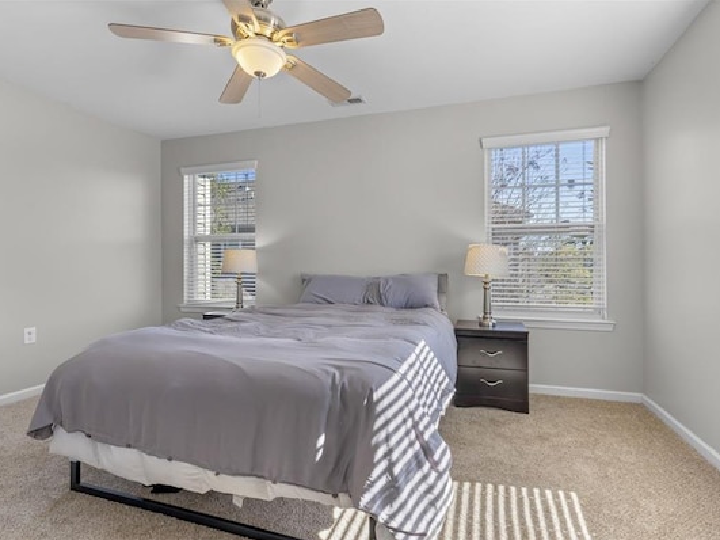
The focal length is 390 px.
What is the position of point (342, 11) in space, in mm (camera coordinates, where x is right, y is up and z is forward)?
(-97, 1459, 2228)

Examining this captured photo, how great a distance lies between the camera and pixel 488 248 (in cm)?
302

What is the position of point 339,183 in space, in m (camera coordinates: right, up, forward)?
(-0.19, 0.84, 3.86)

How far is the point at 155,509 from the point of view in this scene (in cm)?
168

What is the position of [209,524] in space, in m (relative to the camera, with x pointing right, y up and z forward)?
(-0.59, -1.00, 1.57)

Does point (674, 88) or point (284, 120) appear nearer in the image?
point (674, 88)

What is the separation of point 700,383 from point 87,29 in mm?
4181

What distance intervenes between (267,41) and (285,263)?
2400mm

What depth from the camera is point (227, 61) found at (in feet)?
9.33

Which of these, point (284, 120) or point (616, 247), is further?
point (284, 120)

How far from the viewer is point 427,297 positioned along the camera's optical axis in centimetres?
311

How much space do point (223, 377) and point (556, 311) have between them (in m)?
2.76

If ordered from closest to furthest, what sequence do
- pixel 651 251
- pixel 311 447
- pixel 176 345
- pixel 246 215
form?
1. pixel 311 447
2. pixel 176 345
3. pixel 651 251
4. pixel 246 215

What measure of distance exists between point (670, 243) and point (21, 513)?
3.79 metres

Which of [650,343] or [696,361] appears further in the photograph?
[650,343]

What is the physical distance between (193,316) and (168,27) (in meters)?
2.93

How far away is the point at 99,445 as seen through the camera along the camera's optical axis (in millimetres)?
1701

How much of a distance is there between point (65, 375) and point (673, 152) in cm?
361

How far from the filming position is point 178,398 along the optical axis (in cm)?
151

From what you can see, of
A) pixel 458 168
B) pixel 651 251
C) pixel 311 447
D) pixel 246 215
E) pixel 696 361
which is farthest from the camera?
pixel 246 215

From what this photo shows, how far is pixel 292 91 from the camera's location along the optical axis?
3260 millimetres

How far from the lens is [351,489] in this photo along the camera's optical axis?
1240 mm

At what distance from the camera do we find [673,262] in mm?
2515
